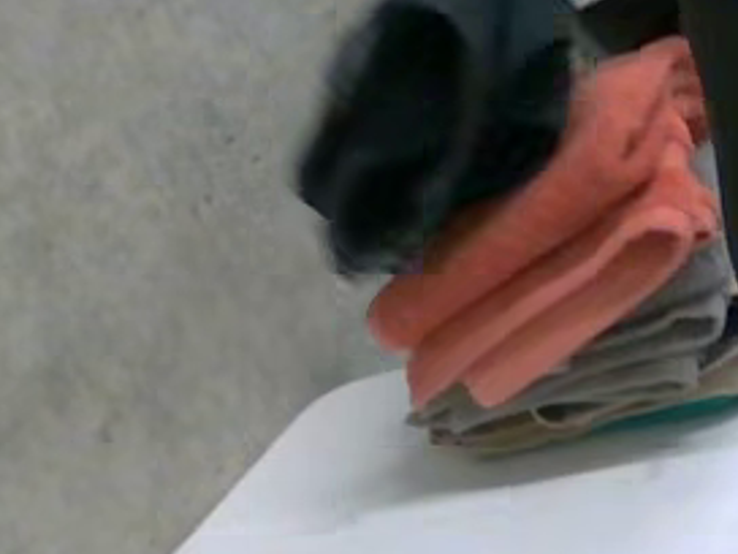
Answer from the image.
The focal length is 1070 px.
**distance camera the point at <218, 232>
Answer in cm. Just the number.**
94.7

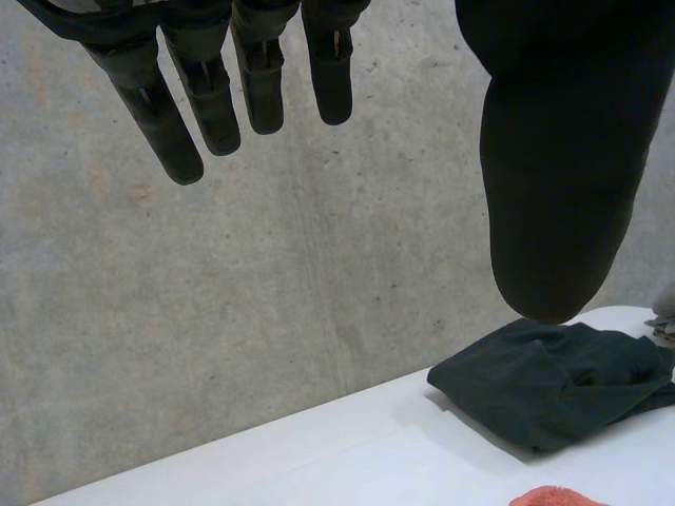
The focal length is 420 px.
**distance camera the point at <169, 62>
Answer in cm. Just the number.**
64.0

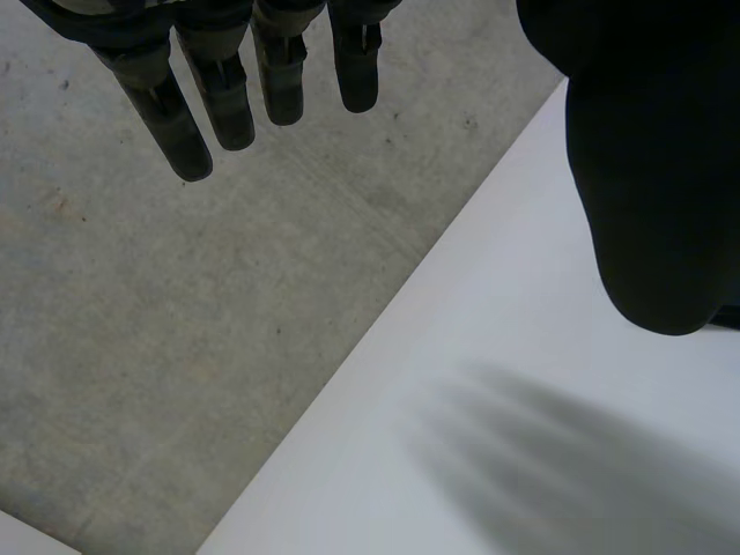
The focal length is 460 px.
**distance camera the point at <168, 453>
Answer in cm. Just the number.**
58.5

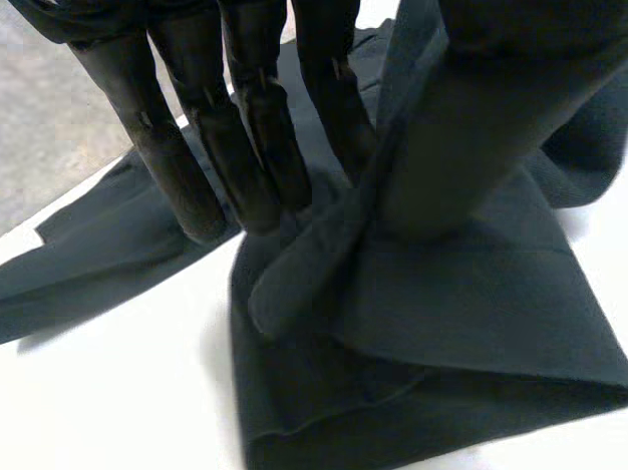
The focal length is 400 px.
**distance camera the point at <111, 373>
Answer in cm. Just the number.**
31.1

